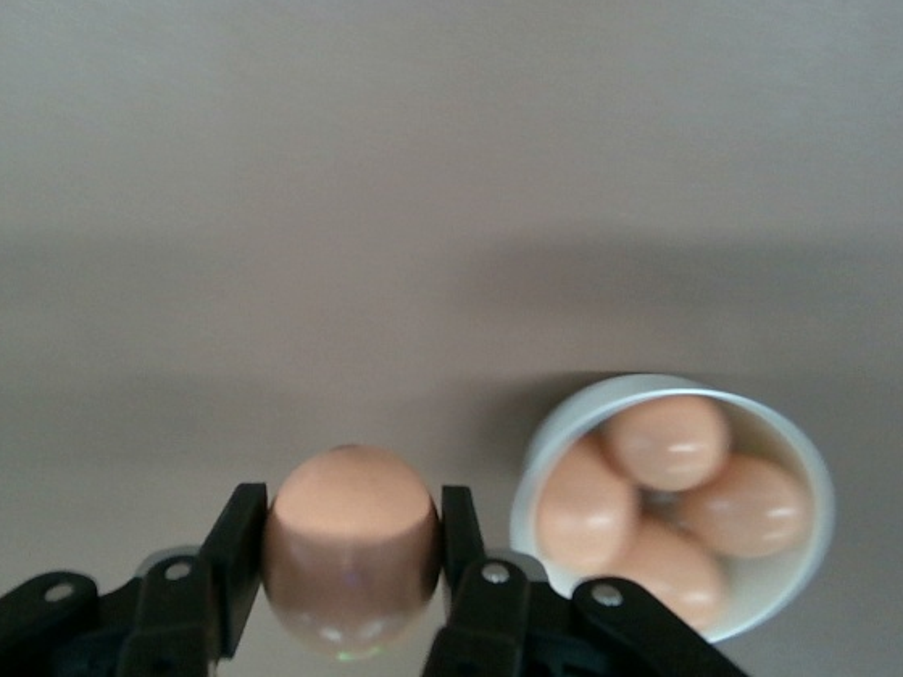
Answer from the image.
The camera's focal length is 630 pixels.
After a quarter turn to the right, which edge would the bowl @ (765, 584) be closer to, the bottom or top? Bottom.
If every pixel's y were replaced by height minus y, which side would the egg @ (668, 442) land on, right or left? Right.
